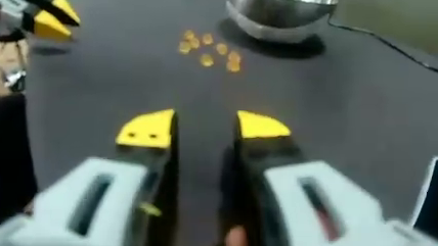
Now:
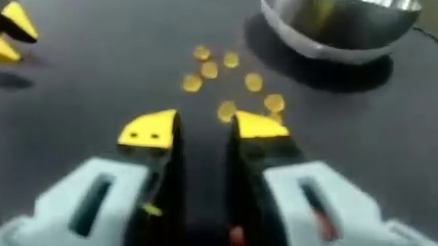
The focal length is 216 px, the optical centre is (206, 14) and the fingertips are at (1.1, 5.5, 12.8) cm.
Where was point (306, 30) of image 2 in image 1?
[256, 18]
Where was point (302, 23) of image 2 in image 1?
[253, 14]
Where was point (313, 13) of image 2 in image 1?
[261, 9]
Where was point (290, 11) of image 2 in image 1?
[246, 8]
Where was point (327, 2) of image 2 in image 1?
[271, 2]
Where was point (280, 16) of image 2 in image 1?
[239, 11]
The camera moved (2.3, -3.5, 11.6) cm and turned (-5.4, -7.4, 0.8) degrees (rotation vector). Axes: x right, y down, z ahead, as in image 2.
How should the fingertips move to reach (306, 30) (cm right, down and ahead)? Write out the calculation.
Match in image 1: (256, 18)
Lens distortion: small
Without the rotation = (256, 18) rotated by (5.4, 7.4, -0.8) degrees = (287, -4)
Parallax in y = -4 - 30 = -34 px
Pixels from centre = -4 - 14 = -18 px
Depth = (focal length * move down - pixels from centre * move ahead) / parallax = (216 * (-3.5) - (-18) * 11.6) / (-34) = (-756 - (-208.8)) / (-34) = -547.2 / (-34) = 16.1 cm
Right of the camera ≈ 8.1 cm
Down from the camera ≈ 1.3 cm
From the fingertips = (right, down, depth) - fingertips = (8.1, 1.3, 16.1) - (1.1, 5.5, 12.8) = (7.0, -4.2, 3.3) cm
If I closed now, would that point be between the fingertips? no
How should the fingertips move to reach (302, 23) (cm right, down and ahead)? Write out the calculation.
Match in image 1: (253, 14)
Lens distortion: small
Without the rotation = (253, 14) rotated by (5.4, 7.4, -0.8) degrees = (283, -8)
Parallax in y = -8 - 23 = -31 px
Pixels from centre = -8 - 14 = -22 px
Depth = (focal length * move down - pixels from centre * move ahead) / parallax = (216 * (-3.5) - (-22) * 11.6) / (-31) = (-756 - (-255.2)) / (-31) = -500.8 / (-31) = 16.2 cm
Right of the camera ≈ 7.7 cm
Down from the camera ≈ 0.8 cm
From the fingertips = (right, down, depth) - fingertips = (7.7, 0.8, 16.2) - (1.1, 5.5, 12.8) = (6.6, -4.7, 3.4) cm
If I closed now, would that point be between the fingertips? no
